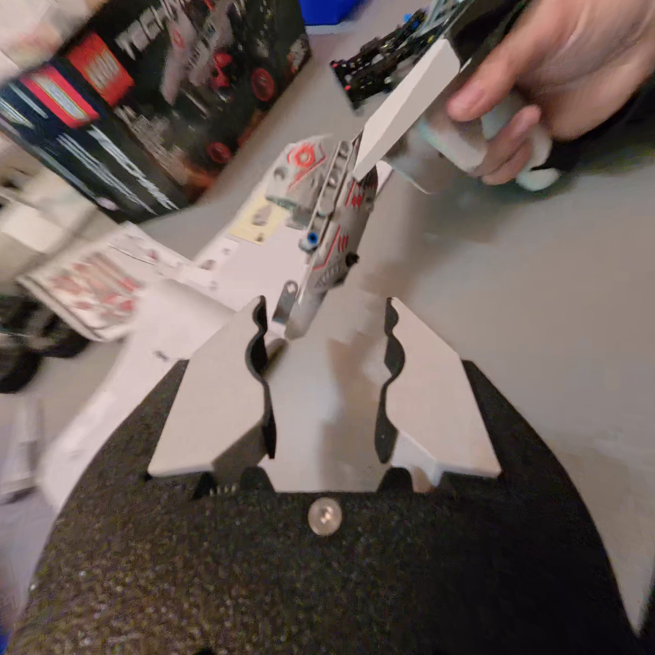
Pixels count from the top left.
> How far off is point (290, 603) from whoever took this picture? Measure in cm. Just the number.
4.0
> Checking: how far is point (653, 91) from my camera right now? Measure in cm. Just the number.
15.3
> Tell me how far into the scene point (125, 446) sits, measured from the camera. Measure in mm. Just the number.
65
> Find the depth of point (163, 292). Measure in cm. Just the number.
23.3
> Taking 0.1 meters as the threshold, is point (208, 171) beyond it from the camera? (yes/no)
yes
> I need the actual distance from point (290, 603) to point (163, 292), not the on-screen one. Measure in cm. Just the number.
24.5
